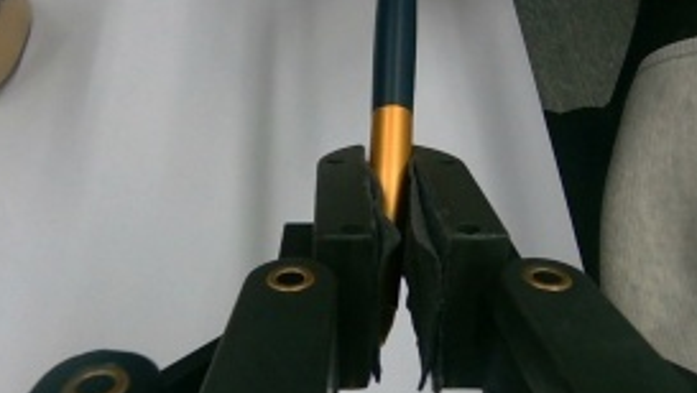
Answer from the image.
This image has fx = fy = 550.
From where this photo was taken, how far away is the spot at <292, 6>?
28.4 cm.
Who's farther from the camera here, the spot at <261, 307> or the spot at <200, 213>?
The spot at <200, 213>.
Compared with the spot at <667, 207>, is the spot at <42, 241> closer to the camera?
Yes.
What depth does the camera see the spot at <629, 312> at?
24.0 cm.
Can you tell how far the spot at <624, 261> is from the camera?
25.5 cm.
